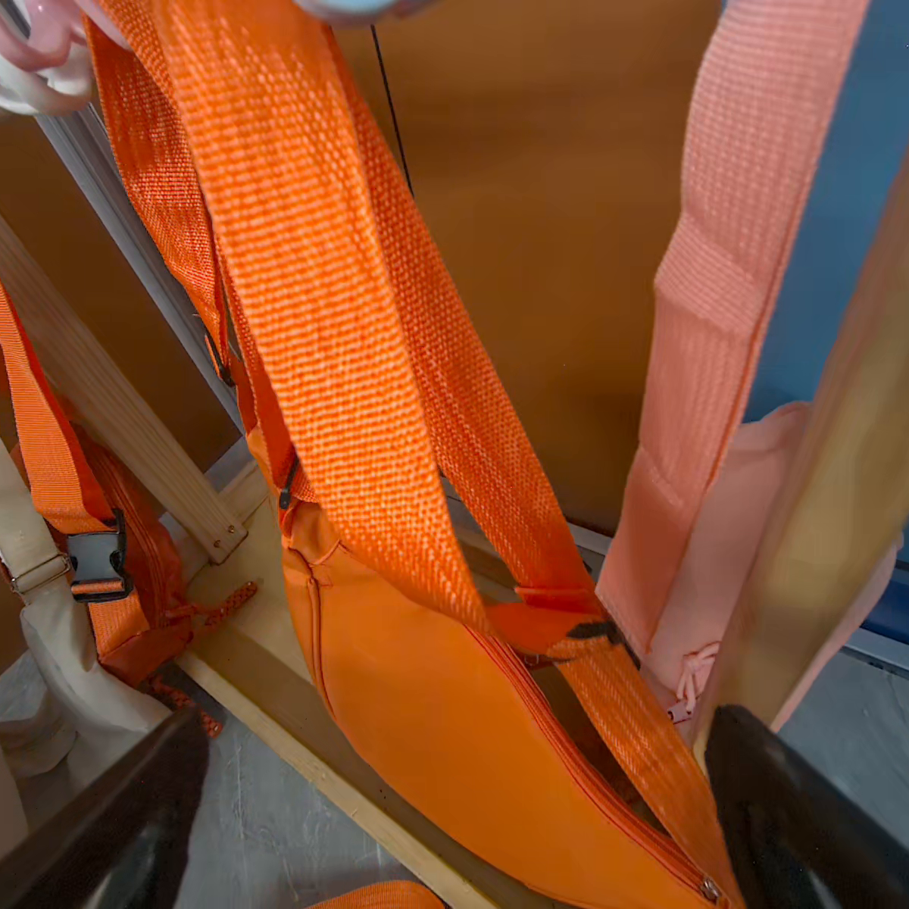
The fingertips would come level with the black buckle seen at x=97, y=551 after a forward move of 242 millimetres.
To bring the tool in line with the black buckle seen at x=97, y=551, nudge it left.
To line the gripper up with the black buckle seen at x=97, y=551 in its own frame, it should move 271 millimetres left and 148 millimetres down.
